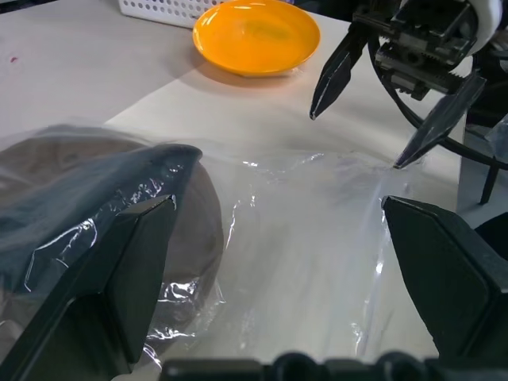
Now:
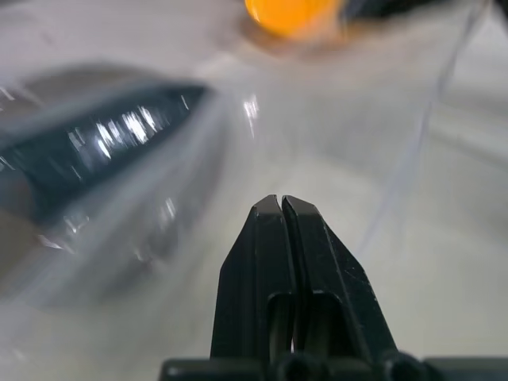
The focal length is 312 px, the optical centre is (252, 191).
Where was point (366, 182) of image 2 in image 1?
[277, 184]
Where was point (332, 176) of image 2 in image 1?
[253, 180]
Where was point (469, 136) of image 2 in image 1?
[356, 150]
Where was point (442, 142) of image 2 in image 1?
[336, 155]
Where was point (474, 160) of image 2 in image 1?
[356, 168]
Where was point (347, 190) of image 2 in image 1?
[263, 190]
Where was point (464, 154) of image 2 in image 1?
[350, 164]
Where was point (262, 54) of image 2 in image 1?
[206, 82]
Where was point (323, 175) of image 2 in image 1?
[246, 180]
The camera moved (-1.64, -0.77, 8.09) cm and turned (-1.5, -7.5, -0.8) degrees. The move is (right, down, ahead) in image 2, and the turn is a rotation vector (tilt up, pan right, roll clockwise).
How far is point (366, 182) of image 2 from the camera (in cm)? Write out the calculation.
Same point in image 1: (277, 184)
Lens distortion: small
Corrected for the turn = (277, 184) rotated by (1.5, 7.5, 0.8) degrees = (319, 176)
Shift in x = 319 - 366 = -47 px
Pixels from centre = 319 - 252 = 67 px
Depth = (focal length · move right - pixels from centre · move ahead) / shift = (312 · (-1.64) - 67 · 8.09) / (-47) = (-511.68 - 542.03) / (-47) = -1053.71 / (-47) = 22.4 cm
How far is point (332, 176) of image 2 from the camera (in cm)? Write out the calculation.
Same point in image 1: (253, 180)
Lens distortion: small
Corrected for the turn = (253, 180) rotated by (1.5, 7.5, 0.8) degrees = (294, 172)
Shift in x = 294 - 332 = -38 px
Pixels from centre = 294 - 252 = 42 px
Depth = (focal length · move right - pixels from centre · move ahead) / shift = (312 · (-1.64) - 42 · 8.09) / (-38) = (-511.68 - 339.78) / (-38) = -851.46 / (-38) = 22.4 cm
